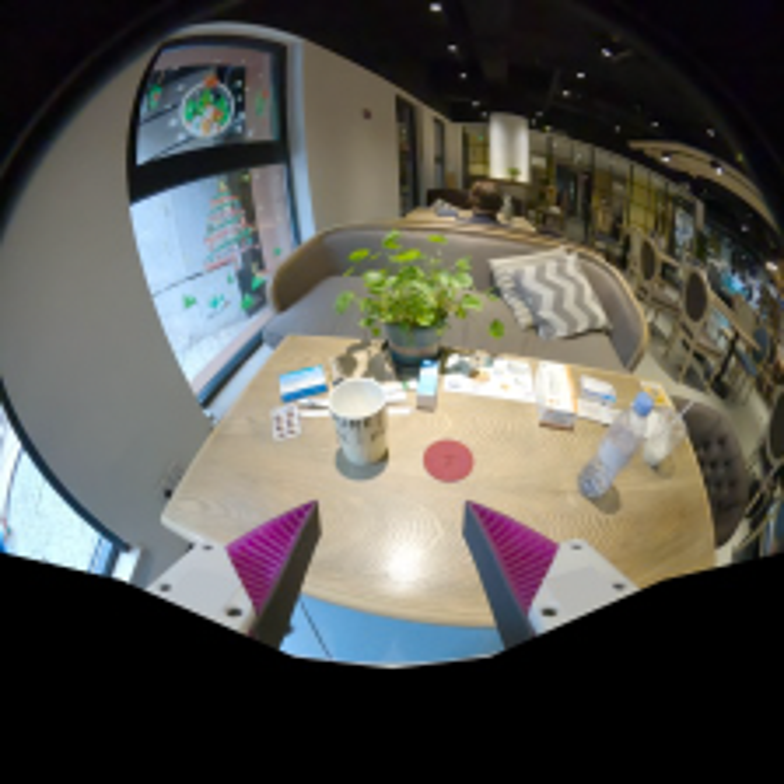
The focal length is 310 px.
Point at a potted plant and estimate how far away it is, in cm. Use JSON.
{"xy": [411, 306], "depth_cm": 60.7}
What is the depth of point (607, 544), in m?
0.362
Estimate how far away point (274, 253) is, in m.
1.569
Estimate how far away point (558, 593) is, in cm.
6.5
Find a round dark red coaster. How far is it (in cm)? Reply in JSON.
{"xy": [446, 460], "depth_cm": 52.2}
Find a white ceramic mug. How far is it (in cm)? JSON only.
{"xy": [365, 397], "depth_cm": 50.7}
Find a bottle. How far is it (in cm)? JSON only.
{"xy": [624, 435], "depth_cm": 34.5}
